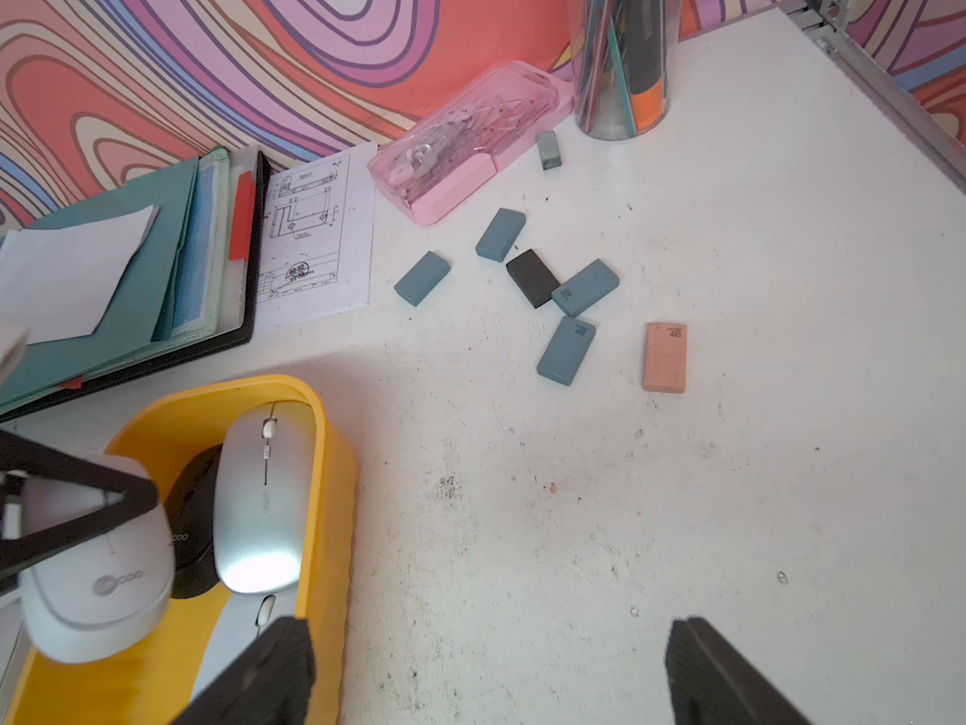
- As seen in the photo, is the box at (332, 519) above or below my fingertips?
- Above.
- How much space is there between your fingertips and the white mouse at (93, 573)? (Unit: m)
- Around 0.259 meters.
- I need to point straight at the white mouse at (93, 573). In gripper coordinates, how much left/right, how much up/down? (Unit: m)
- Left: 0.216 meters, down: 0.096 meters.
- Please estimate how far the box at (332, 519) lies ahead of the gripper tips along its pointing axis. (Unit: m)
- Around 0.139 meters.
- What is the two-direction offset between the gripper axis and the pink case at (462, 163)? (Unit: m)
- Left: 0.038 meters, up: 0.083 meters.
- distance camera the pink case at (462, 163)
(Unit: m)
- Around 0.418 meters.
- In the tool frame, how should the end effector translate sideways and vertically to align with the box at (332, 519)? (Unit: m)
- Left: 0.100 meters, down: 0.091 meters.
